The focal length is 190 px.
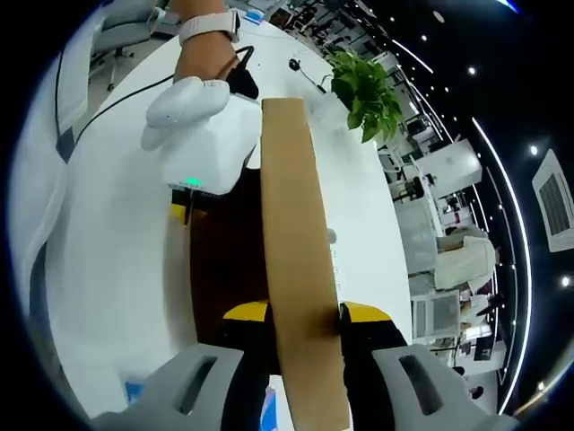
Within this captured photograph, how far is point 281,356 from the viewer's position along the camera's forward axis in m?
0.09

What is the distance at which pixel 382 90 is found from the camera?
0.48m

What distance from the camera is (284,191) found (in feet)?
0.41

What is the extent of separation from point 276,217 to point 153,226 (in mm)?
220

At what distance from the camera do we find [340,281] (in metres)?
0.45

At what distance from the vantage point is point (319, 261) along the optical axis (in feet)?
0.35

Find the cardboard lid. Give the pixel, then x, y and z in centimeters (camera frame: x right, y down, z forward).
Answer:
[291, 215], at (-0.5, -0.1, 11.7)

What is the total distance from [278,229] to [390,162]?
3135 millimetres

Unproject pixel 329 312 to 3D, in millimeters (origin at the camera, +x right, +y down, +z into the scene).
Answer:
(17, 53, 96)

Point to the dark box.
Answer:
(223,260)

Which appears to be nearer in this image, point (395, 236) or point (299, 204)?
point (299, 204)

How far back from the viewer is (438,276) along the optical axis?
1.40 meters

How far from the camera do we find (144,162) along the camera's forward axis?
221mm

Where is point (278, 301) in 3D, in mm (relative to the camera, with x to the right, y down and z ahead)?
(-12, 46, 98)

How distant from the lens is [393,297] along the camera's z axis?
2.064ft

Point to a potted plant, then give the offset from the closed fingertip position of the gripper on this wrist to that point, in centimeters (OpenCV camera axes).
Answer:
(362, 91), offset (19.2, -46.4, 35.5)

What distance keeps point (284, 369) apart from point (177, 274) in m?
0.21

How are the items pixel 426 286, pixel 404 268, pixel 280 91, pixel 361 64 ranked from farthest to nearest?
1. pixel 426 286
2. pixel 404 268
3. pixel 280 91
4. pixel 361 64

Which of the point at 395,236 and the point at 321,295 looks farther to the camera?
the point at 395,236

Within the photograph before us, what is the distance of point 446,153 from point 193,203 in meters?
6.68
